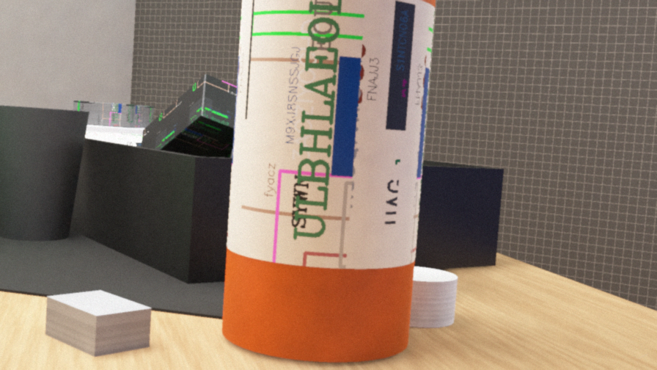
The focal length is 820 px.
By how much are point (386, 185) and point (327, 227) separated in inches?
1.23

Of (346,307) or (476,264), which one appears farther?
(476,264)

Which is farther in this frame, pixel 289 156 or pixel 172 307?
pixel 172 307

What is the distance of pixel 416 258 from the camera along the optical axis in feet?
1.923

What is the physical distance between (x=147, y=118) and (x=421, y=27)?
743 millimetres

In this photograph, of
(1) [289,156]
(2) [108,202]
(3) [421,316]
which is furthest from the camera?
(2) [108,202]

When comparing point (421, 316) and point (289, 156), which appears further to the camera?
point (421, 316)

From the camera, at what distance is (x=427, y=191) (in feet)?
1.922

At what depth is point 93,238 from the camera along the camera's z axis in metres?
0.617

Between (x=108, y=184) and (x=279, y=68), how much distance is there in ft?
0.956

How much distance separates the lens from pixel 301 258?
0.342 m

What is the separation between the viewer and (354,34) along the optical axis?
335 mm

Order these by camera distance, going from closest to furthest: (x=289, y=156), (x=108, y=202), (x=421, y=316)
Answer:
(x=289, y=156)
(x=421, y=316)
(x=108, y=202)

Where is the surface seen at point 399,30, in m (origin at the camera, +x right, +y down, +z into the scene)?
(0.030, -0.065, 0.343)

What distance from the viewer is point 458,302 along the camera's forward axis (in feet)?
1.618

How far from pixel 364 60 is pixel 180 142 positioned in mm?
294

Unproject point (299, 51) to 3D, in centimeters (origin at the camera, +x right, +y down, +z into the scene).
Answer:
(-1.2, -5.5, 33.8)

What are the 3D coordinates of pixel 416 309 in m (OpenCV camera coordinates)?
(0.045, 0.064, 0.423)

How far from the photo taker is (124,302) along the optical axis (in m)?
0.359

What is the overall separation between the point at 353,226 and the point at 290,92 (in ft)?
0.203

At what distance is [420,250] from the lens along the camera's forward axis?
58.8cm

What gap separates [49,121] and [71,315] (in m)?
0.272

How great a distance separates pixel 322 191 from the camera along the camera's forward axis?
1.114ft
